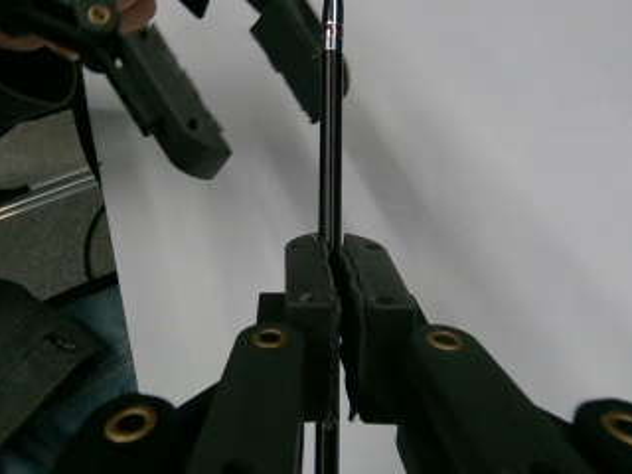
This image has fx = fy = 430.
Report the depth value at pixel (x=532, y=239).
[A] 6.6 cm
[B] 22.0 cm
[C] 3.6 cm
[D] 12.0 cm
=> B
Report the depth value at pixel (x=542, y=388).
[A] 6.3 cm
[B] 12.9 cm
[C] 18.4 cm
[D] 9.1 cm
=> C
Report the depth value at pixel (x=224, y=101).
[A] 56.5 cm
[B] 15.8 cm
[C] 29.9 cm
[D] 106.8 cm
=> C
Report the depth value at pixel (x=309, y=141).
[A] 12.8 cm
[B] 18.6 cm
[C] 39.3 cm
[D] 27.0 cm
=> D
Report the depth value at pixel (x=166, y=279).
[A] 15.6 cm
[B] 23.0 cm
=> B
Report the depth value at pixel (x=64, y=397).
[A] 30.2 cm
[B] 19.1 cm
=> A
